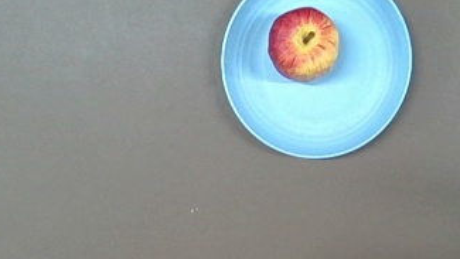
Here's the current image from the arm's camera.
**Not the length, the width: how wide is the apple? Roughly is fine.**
~0.07 m

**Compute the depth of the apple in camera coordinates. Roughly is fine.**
~0.53 m

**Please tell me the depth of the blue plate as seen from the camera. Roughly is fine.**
~0.60 m

